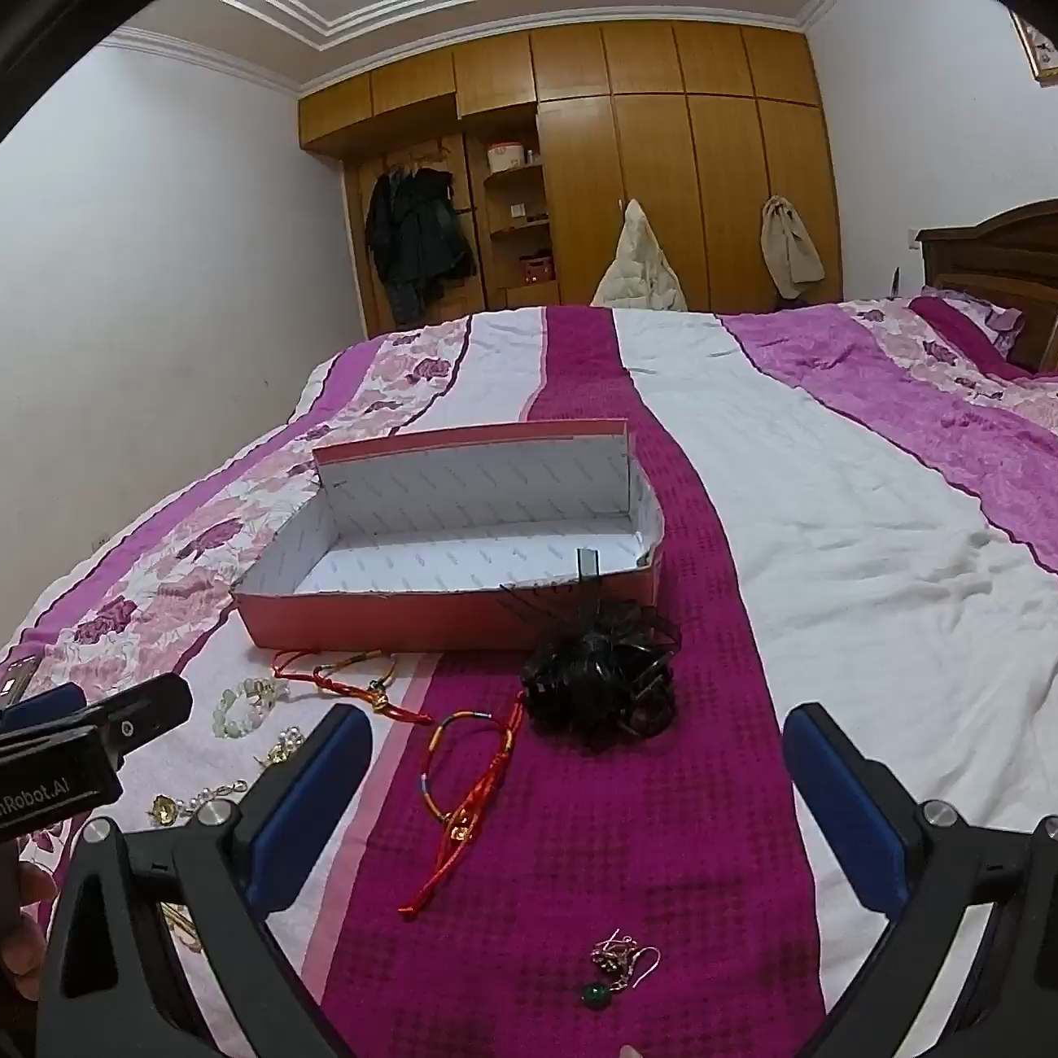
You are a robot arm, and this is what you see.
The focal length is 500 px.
Input: If the fingers spread to 100 millimeters, is the black feathered hair clip too wide for them? Return JSON.
Output: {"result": false}
Input: Does moving the black feathered hair clip to where the box at (466, 538) is mean moving it farther from the camera or closer to the camera? Return JSON.
Output: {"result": "farther"}
